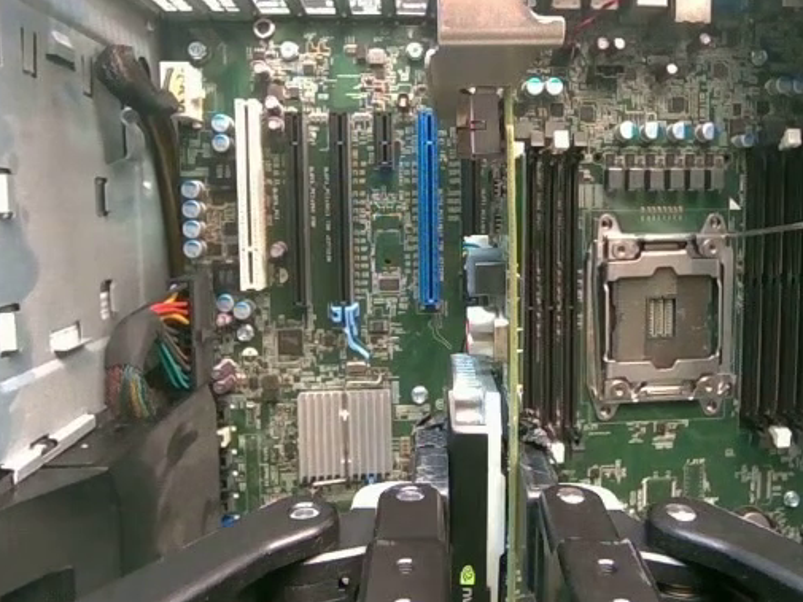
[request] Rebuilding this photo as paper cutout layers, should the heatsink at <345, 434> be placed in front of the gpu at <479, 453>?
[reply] No
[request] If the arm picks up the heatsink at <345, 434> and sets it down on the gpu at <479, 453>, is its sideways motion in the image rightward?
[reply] Yes
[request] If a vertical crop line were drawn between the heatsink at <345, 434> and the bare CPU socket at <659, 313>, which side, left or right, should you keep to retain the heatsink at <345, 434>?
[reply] Left
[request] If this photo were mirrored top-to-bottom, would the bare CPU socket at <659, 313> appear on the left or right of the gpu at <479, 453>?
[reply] Right
